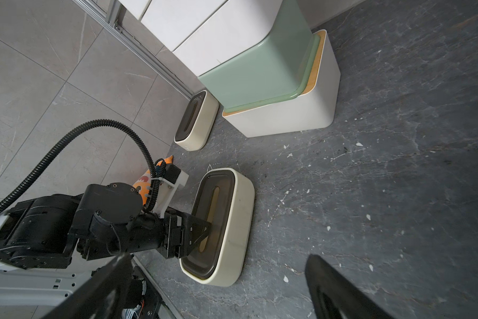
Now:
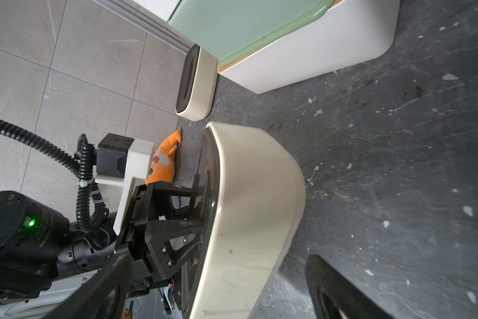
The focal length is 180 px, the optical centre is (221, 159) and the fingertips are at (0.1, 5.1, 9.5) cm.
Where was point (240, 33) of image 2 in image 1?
[246, 95]
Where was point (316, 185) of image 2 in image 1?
[286, 204]
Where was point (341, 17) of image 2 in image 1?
[305, 101]
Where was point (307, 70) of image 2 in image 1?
[283, 127]
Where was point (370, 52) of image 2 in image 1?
[321, 124]
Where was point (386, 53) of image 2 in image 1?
[329, 126]
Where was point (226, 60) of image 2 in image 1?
[231, 109]
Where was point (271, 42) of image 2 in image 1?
[264, 105]
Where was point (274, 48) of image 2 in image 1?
[265, 109]
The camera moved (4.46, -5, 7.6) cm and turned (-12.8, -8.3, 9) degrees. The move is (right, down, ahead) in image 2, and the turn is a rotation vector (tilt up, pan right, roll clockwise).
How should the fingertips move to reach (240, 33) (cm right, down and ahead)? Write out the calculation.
Match in image 1: (246, 95)
Lens distortion: small
Corrected for the turn = (246, 95) rotated by (12.8, 8.3, -9) degrees = (263, 36)
Parallax in x = 263 - 240 = 23 px
Pixels from centre = 263 - 221 = 42 px
Depth = (focal length * move right - pixels from centre * move ahead) / parallax = (180 * 4.46 - 42 * 7.6) / 23 = (802.8 - 319.2) / 23 = 483.6 / 23 = 21.0 cm
Right of the camera ~ 2.3 cm
Down from the camera ~ -13.8 cm
From the fingertips = (right, down, depth) - fingertips = (2.3, -13.8, 21.0) - (0.1, 5.1, 9.5) = (2.2, -18.9, 11.5) cm
If I closed now, would that point be between the fingertips? no
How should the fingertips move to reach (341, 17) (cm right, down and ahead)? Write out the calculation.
Match in image 1: (305, 101)
Lens distortion: small
Corrected for the turn = (305, 101) rotated by (12.8, 8.3, -9) degrees = (336, 26)
Parallax in y = 26 - 17 = 9 px, too small to triangulate
Depth by eye ~ 15.8 cm
Right of the camera ~ 10.6 cm
Down from the camera ~ -11.7 cm
From the fingertips = (right, down, depth) - fingertips = (10.6, -11.7, 15.8) - (0.1, 5.1, 9.5) = (10.5, -16.8, 6.3) cm
If I closed now, would that point be between the fingertips? no
